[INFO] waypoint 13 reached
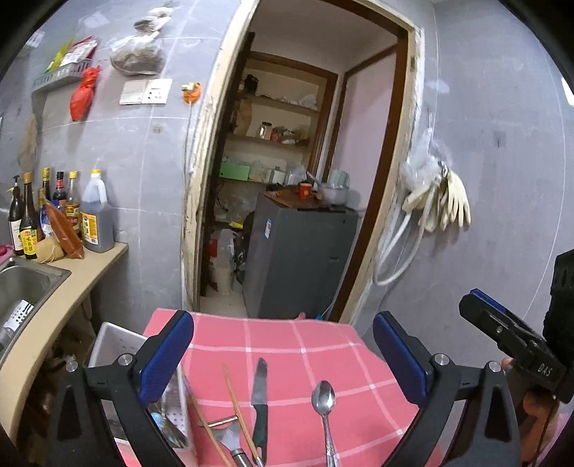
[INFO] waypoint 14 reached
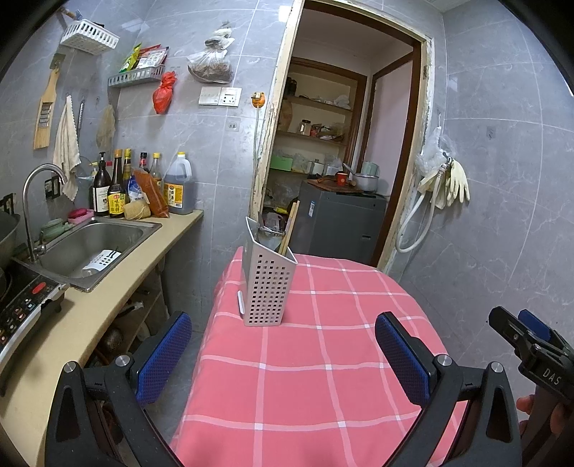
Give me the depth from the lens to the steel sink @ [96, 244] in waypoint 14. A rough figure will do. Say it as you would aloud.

sixty-three centimetres

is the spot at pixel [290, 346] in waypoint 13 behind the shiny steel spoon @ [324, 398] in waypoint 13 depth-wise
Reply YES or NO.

YES

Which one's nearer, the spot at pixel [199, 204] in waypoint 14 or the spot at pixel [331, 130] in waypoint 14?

the spot at pixel [199, 204] in waypoint 14

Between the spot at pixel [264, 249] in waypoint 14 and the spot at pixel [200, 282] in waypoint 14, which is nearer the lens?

the spot at pixel [264, 249] in waypoint 14

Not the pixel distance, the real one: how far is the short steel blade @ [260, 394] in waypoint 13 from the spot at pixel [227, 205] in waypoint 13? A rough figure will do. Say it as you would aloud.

one hundred eighty-three centimetres

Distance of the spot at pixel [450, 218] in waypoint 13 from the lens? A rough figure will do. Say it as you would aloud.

fifty-six centimetres

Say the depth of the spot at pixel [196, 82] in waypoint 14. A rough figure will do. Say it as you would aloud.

sixty-seven centimetres

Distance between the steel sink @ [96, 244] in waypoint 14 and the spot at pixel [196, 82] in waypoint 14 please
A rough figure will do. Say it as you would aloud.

seventy-seven centimetres

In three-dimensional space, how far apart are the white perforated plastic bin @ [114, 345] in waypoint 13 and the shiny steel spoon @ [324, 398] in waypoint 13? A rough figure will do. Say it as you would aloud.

twenty-nine centimetres

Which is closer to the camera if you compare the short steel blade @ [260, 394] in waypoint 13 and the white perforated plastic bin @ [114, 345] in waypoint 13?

the white perforated plastic bin

